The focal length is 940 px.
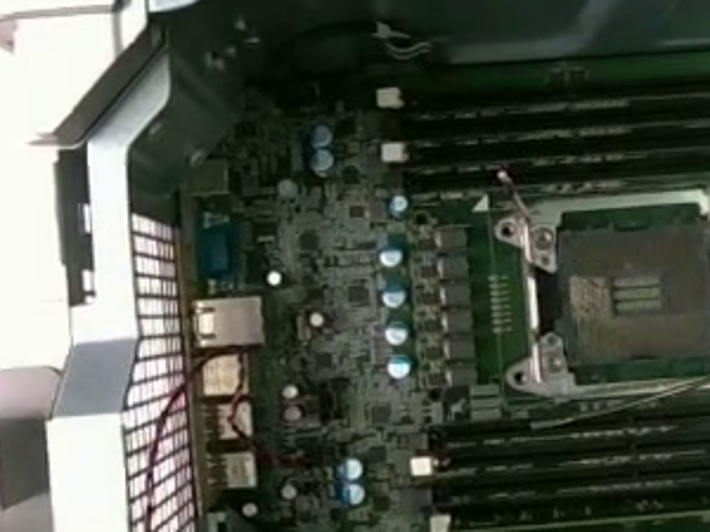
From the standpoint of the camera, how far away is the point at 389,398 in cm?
35.2

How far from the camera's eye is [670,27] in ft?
1.06

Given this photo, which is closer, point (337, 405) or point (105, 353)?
point (105, 353)

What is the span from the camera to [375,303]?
35.4cm

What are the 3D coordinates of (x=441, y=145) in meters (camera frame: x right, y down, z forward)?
(0.033, -0.045, 0.353)

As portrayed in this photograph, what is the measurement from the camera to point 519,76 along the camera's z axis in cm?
35.5

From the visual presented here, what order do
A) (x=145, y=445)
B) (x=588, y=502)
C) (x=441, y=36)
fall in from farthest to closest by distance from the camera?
1. (x=588, y=502)
2. (x=441, y=36)
3. (x=145, y=445)

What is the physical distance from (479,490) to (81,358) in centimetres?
17.5

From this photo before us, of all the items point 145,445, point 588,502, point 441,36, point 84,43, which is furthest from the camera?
point 588,502

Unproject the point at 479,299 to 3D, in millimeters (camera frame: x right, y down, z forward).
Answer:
(47, 13, 351)

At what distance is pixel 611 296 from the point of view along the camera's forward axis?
1.136 feet

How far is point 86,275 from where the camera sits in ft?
0.74

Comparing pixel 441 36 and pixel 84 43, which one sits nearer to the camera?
pixel 84 43

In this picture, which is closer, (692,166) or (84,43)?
(84,43)

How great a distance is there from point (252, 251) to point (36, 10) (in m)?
0.15

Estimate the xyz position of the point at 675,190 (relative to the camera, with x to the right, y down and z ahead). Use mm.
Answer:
(121, -29, 346)

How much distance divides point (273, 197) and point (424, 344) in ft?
0.26

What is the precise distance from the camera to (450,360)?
13.73 inches

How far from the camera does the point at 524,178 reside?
13.85 inches

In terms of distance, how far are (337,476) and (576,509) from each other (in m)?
0.09

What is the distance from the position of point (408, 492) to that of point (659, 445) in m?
0.10

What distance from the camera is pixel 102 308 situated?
0.738 ft

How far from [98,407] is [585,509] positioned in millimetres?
203
